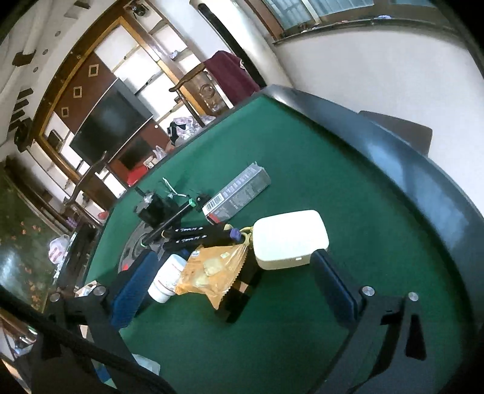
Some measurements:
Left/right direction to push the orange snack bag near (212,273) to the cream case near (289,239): right.
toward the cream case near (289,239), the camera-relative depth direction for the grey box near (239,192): closer
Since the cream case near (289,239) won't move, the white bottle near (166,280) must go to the right in the image to meet it.
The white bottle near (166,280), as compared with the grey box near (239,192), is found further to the left in the image.
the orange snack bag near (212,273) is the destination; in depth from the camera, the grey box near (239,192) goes closer
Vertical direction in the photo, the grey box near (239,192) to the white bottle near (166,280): down.
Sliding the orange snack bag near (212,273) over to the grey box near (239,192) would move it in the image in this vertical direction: up.
